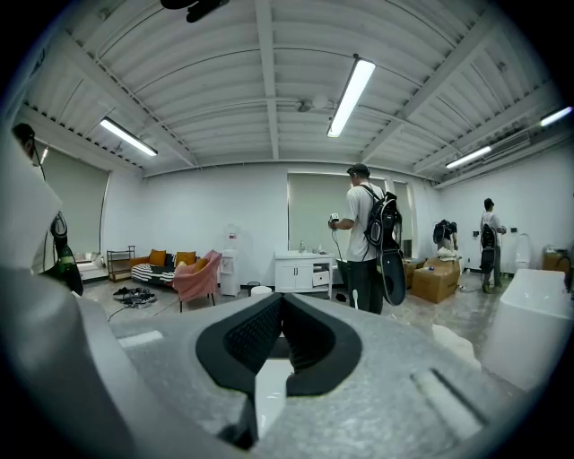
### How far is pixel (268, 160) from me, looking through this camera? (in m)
2.58 m.

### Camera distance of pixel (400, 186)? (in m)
2.97 m.

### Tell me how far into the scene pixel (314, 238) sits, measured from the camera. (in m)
2.72 m.

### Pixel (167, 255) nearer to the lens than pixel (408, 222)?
Yes.

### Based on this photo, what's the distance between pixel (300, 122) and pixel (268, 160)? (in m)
1.00 m.

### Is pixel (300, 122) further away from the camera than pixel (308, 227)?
No.

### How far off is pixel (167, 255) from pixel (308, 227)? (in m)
3.19 m.

